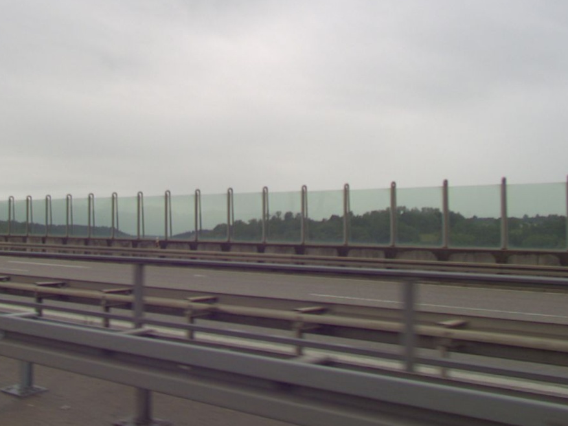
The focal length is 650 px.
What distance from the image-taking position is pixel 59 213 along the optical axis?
121 ft

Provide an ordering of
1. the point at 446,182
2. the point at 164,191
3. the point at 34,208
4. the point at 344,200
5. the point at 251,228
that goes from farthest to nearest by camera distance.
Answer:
the point at 34,208, the point at 164,191, the point at 251,228, the point at 344,200, the point at 446,182

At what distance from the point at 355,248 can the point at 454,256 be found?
384 centimetres

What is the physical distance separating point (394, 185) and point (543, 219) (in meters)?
5.36

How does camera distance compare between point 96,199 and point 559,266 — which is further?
point 96,199

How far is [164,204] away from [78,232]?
6.97 metres

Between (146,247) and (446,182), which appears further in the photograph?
(146,247)

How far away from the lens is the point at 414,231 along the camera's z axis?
2591 centimetres

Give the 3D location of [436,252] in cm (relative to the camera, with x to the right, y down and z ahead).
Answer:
(550, 144, 2530)

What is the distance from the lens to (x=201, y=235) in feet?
104

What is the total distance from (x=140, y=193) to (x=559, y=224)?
64.8ft

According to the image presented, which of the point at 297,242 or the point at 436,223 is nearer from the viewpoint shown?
the point at 436,223

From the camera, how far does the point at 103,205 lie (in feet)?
115

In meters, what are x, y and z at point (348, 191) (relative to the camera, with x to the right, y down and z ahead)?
(2.53, -0.83, 27.43)

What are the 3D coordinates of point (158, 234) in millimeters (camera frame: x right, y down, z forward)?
(-6554, 1080, 33057)

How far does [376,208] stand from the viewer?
2665cm

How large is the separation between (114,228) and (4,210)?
10.9m

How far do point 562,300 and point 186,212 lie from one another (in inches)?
719

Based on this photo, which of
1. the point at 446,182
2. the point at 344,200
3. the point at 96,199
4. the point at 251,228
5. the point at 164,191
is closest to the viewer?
the point at 446,182

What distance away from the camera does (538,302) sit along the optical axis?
17.6 meters

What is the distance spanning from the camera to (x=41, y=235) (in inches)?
1492

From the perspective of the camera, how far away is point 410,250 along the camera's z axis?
25.9 m

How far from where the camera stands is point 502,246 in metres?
24.2
